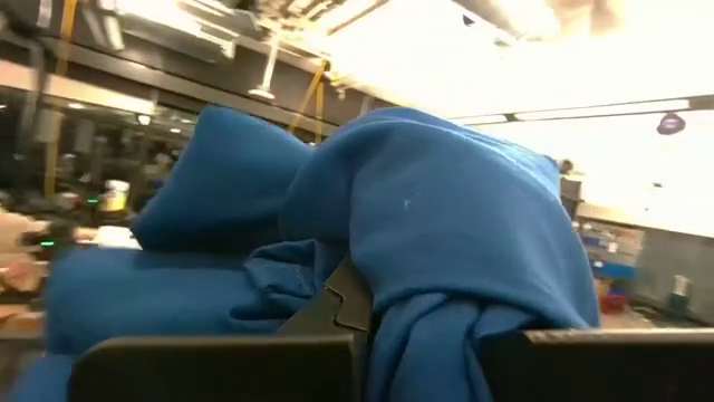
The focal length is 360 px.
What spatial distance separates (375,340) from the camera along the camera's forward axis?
6.6cm

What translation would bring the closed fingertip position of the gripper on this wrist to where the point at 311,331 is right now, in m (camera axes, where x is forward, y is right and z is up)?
(-0.051, -0.017, -0.002)

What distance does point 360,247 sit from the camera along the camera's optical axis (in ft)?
0.284

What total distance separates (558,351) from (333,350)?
0.072 ft

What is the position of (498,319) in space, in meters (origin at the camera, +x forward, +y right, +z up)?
(0.061, 0.024, -0.020)

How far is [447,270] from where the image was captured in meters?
0.073

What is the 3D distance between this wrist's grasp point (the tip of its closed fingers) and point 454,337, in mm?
51

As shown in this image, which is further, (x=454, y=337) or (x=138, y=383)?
(x=454, y=337)

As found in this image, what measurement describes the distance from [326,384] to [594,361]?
2.7cm

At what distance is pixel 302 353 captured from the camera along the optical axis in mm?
35

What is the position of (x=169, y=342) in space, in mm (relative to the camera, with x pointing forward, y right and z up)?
(35, -18, -14)

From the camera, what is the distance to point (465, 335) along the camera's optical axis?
0.186ft

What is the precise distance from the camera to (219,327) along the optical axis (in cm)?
10.9

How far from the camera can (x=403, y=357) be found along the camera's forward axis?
0.209 ft

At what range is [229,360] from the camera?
3.5 centimetres

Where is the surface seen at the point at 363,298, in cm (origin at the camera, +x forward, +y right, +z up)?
(7.0, 0.2, -1.9)

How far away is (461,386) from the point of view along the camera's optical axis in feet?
0.181

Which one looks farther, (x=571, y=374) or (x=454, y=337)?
(x=454, y=337)

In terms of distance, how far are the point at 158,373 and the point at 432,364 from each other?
0.042 metres
